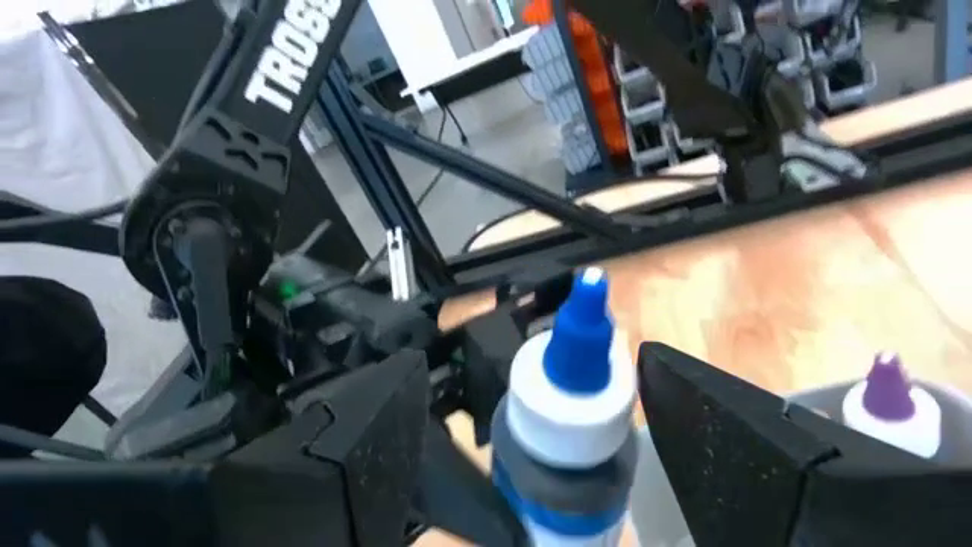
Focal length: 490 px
<question>For a straight-on approach to the blue-labelled bottle, what lateral and vertical repositioning does the gripper need first?</question>
<answer>0.6 cm right and 1.2 cm down.</answer>
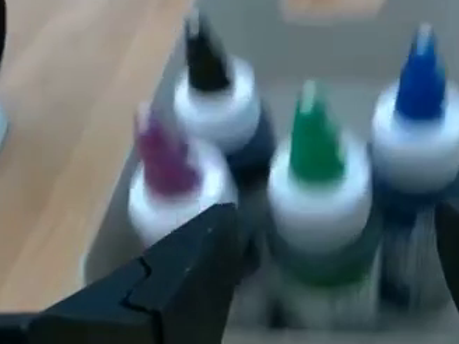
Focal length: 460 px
<question>For a straight-on approach to the green-tipped bottle, what lateral and vertical repositioning does the gripper need first?</question>
<answer>0.3 cm left and 0.8 cm up.</answer>
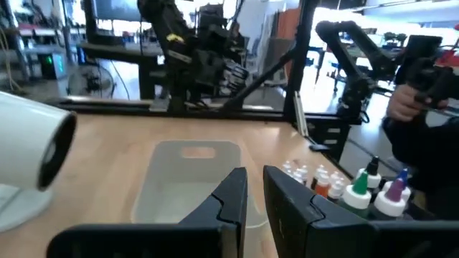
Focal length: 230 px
<question>For a straight-on approach to the green cap, what lateral and vertical repositioning does the gripper need first?</question>
<answer>13.3 cm right and 9.1 cm down.</answer>
